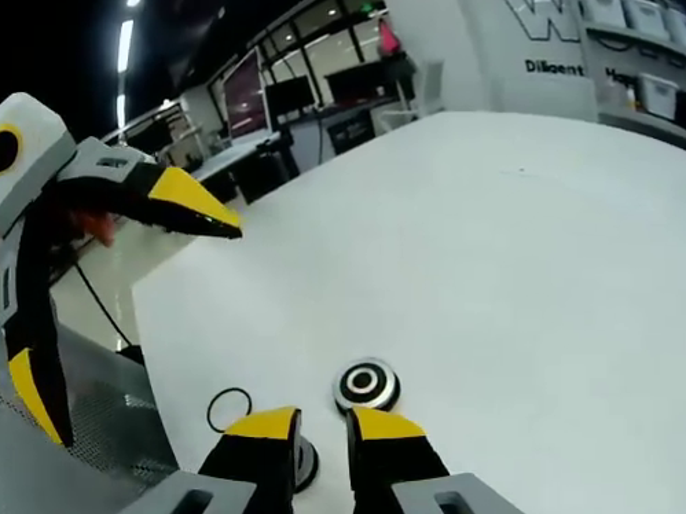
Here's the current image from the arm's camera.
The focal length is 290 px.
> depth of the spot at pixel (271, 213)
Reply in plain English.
Its depth is about 521 mm.
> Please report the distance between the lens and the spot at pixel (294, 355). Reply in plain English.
Close to 233 mm.
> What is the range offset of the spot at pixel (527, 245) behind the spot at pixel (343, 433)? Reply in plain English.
My estimate is 99 mm.
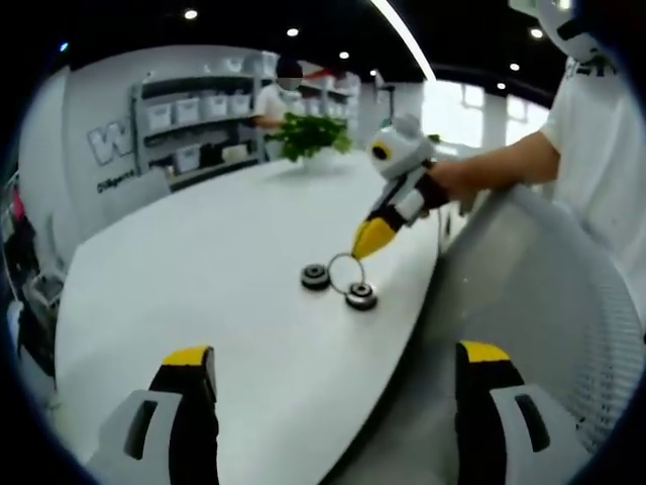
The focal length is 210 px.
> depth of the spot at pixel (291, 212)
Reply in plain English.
Its depth is about 546 mm.
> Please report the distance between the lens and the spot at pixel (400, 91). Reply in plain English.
Close to 4023 mm.
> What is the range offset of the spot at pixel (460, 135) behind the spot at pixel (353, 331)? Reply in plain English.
My estimate is 3441 mm.
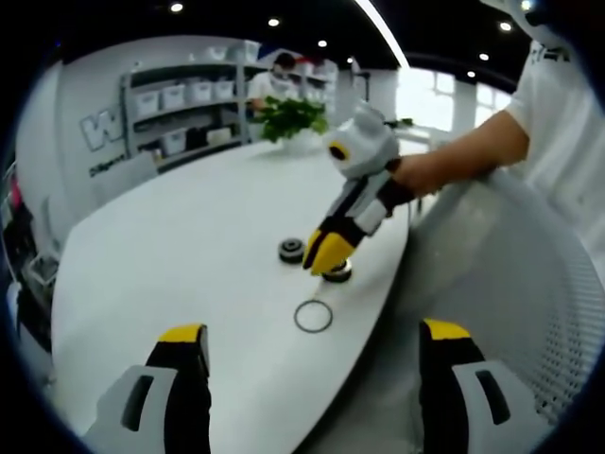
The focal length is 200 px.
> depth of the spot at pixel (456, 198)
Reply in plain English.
Its depth is about 263 mm.
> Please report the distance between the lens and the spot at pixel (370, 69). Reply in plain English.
Close to 3802 mm.
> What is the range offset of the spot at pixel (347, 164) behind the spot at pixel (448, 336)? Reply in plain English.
My estimate is 148 mm.
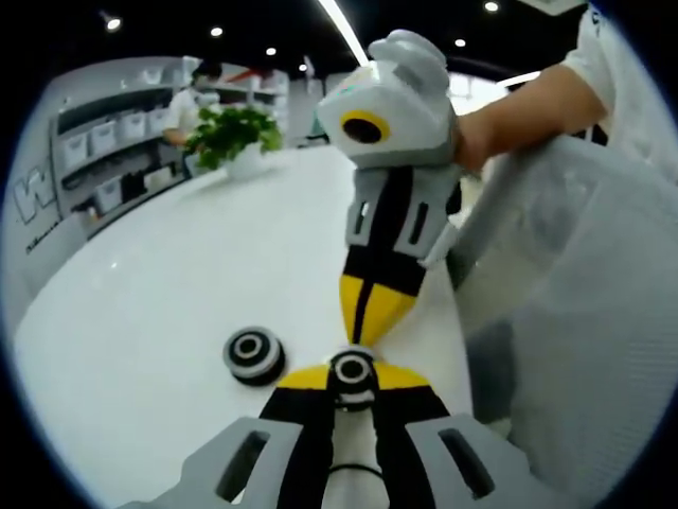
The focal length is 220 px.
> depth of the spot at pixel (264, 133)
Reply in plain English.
Its depth is about 632 mm.
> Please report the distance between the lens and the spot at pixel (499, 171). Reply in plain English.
Close to 197 mm.
